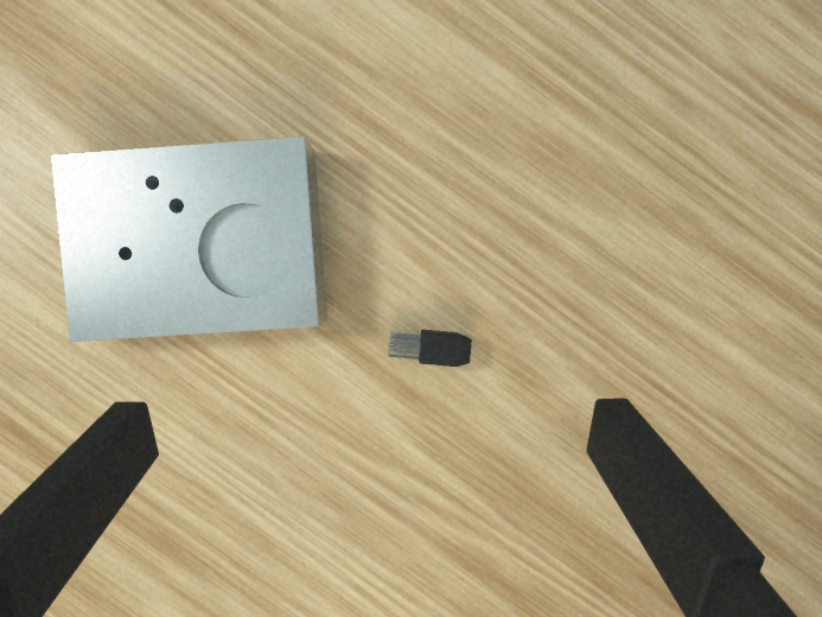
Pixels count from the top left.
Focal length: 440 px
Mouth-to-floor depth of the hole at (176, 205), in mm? 8 mm.
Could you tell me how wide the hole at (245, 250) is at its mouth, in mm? 41 mm.
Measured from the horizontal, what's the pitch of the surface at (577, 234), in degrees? 0°.
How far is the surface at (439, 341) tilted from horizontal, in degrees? 1°.
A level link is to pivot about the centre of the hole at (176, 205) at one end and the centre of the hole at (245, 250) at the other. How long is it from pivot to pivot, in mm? 36 mm.
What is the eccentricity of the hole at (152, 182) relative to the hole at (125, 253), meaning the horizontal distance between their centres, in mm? 33 mm.
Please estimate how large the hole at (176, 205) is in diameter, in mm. 7 mm.
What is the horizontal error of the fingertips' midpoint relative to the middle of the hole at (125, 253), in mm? 124 mm.
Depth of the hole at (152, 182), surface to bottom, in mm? 8 mm.
